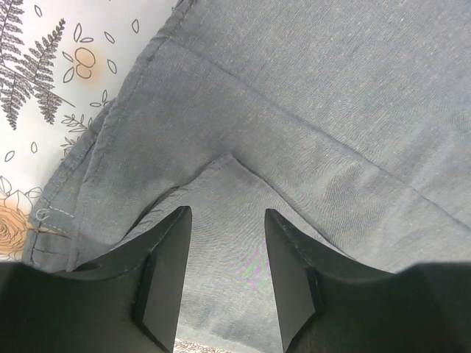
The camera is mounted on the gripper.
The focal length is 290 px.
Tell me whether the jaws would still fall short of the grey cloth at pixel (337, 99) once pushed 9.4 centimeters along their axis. no
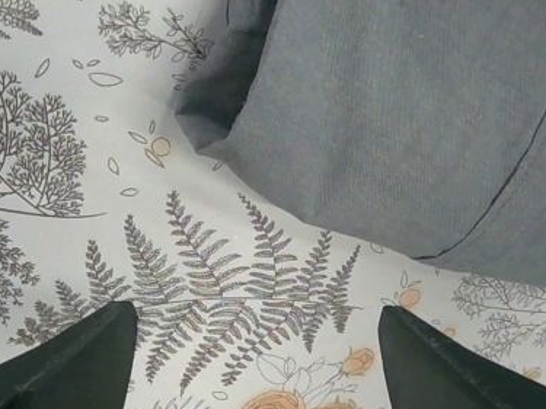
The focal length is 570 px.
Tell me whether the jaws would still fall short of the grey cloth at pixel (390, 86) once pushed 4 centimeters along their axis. yes
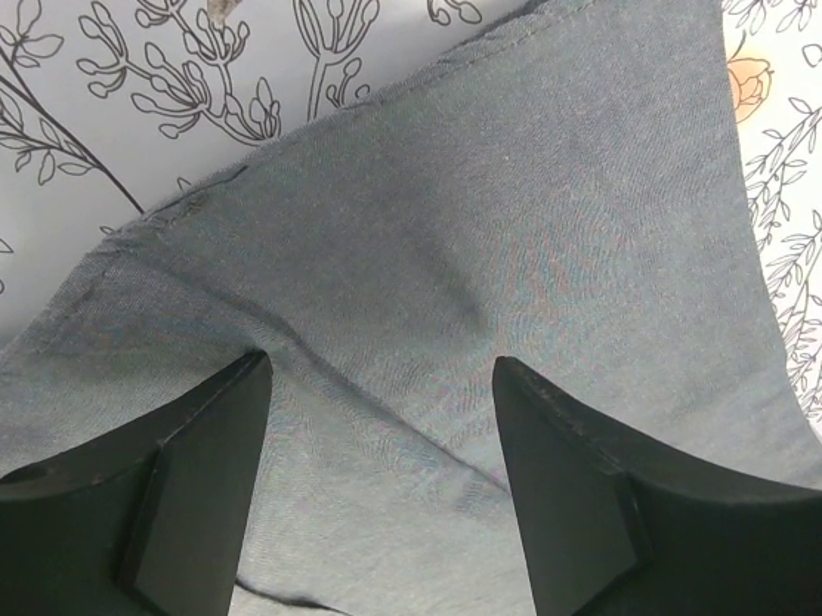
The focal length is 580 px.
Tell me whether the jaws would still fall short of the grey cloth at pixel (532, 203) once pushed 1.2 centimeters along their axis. yes
